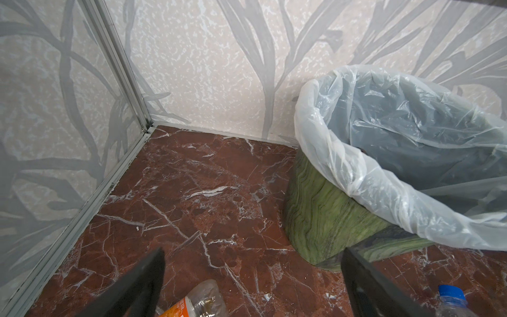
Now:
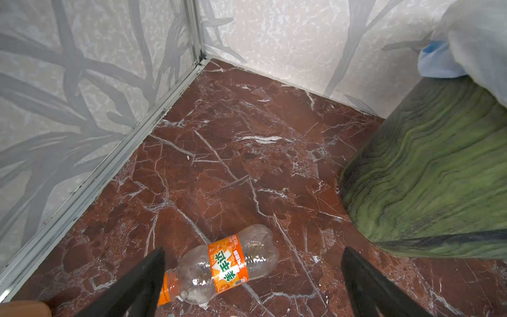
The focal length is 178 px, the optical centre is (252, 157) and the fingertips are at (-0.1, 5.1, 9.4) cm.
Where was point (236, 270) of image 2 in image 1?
out of view
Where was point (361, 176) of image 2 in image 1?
[288, 210]
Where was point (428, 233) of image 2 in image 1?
[335, 251]
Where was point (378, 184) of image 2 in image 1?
[297, 217]
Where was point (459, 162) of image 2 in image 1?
[322, 199]
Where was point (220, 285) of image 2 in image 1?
out of view
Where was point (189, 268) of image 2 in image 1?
out of view
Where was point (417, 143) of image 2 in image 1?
[303, 185]
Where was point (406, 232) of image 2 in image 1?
[325, 253]
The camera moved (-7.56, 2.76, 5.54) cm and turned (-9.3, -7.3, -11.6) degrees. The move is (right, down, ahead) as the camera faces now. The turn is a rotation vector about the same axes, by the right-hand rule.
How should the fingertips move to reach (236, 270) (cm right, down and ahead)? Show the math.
Same point in image 1: out of view, so can't triangulate
Estimated depth ≈ 21.9 cm
Right of the camera ≈ -1.9 cm
Down from the camera ≈ 13.0 cm
Offset = (right, down, depth) - fingertips = (-1.9, 13.0, 21.9) - (-0.1, 5.1, 9.4) = (-1.8, 7.9, 12.5) cm
Would closing now pinch that exact spot? no
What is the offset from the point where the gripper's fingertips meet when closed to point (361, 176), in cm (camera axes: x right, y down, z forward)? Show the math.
Same point in image 1: (288, 210)
Lens distortion: small
Corrected for the turn = (288, 210) rotated by (9.3, 7.3, 11.6) degrees = (302, 189)
Parallax in x = 302 - 361 = -59 px
Pixels from centre = 302 - 252 = 50 px
Depth = (focal length · move right - pixels from centre · move ahead) / parallax = (178 · (-7.56) - 50 · 5.54) / (-59) = (-1345.68 - 277) / (-59) = -1622.68 / (-59) = 27.5 cm
Right of the camera ≈ 16.9 cm
Down from the camera ≈ 2.7 cm
Offset = (right, down, depth) - fingertips = (16.9, 2.7, 27.5) - (-0.1, 5.1, 9.4) = (17.0, -2.4, 18.1) cm
Would closing now pinch that exact spot? no
